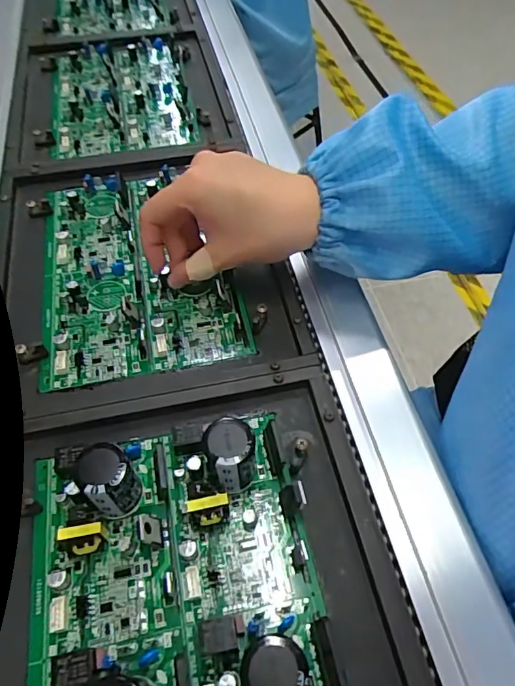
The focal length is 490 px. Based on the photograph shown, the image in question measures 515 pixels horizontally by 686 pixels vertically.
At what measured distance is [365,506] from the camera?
29.8 cm

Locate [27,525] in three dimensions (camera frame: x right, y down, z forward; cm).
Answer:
(-13.4, 10.7, 28.9)

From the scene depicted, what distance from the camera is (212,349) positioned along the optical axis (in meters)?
0.361

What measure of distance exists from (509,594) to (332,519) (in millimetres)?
103

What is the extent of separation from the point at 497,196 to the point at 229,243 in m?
0.188

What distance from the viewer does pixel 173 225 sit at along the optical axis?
1.164ft

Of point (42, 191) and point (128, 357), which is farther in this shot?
point (42, 191)

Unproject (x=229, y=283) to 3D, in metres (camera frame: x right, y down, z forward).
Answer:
(-0.023, -0.048, 0.394)

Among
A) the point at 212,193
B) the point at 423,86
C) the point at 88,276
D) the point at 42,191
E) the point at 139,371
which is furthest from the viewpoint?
the point at 423,86

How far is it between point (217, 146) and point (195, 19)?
11.30 inches

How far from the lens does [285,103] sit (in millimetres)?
1413

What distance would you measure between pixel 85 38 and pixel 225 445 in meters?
0.599

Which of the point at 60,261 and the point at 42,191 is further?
the point at 42,191

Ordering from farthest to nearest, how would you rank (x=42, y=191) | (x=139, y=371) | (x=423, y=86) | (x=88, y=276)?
(x=423, y=86) → (x=42, y=191) → (x=88, y=276) → (x=139, y=371)

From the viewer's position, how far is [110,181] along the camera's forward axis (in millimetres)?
462

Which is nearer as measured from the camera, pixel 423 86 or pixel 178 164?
pixel 178 164

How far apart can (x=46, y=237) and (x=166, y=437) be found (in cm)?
23.2

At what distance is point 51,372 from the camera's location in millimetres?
348

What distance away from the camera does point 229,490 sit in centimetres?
29.9

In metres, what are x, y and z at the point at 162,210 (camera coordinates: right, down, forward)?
(-0.064, -0.089, 0.332)

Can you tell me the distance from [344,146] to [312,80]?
4.200 feet

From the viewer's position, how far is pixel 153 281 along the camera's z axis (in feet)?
1.278

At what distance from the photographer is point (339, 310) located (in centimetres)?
38.3
